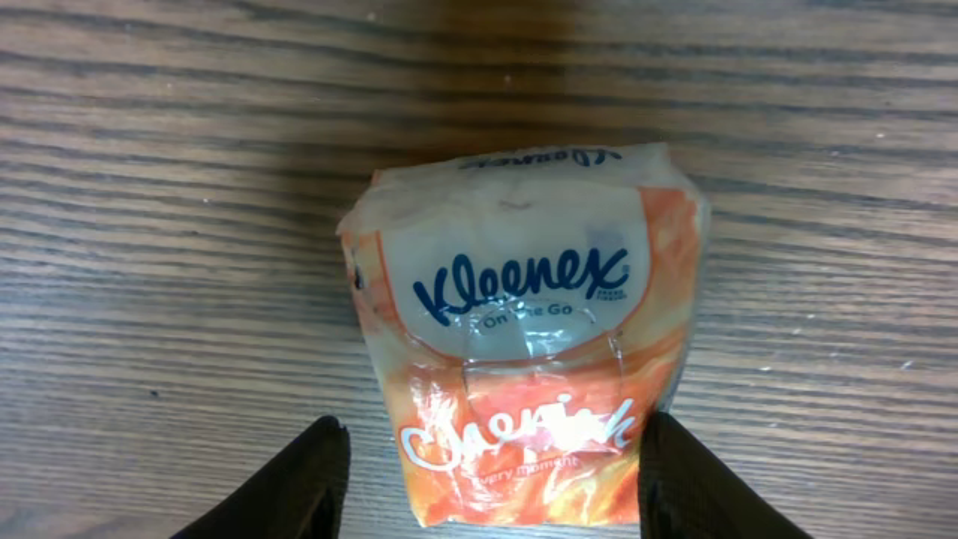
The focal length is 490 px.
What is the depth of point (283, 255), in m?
0.10
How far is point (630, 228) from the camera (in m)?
0.07
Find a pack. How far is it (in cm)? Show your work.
Position in the image: (524, 345)
Opposite edges: (366, 342), (687, 332)
Span in pixels = √((687 - 366)² + (342 - 332)²) = 321 px
Real span ≈ 5.4 cm
Distance = focal length · real span / span in pixels = 490 · 5.4 / 321 = 8.2 cm
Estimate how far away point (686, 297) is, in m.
0.08
